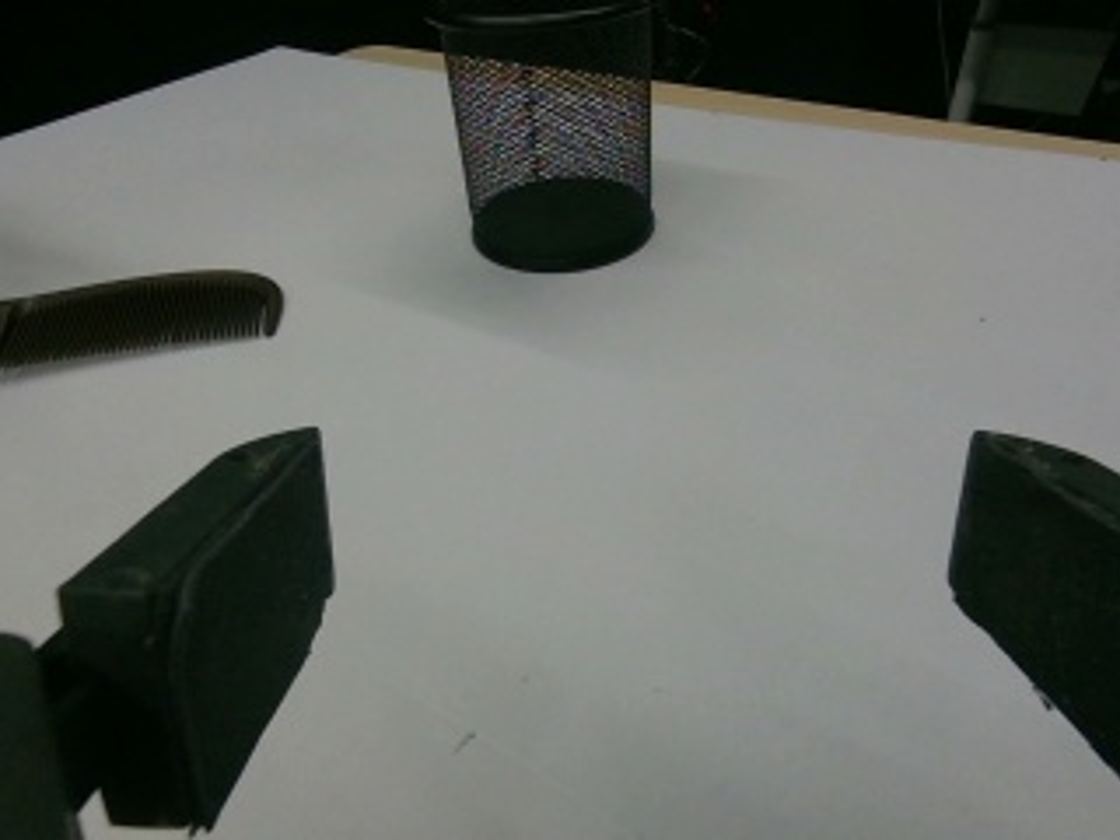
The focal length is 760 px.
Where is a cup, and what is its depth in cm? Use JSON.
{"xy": [544, 57], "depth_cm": 26.3}
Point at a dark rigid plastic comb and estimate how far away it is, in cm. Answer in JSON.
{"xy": [190, 306], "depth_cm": 31.0}
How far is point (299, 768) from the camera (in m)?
0.164
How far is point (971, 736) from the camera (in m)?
0.160
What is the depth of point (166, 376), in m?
0.280
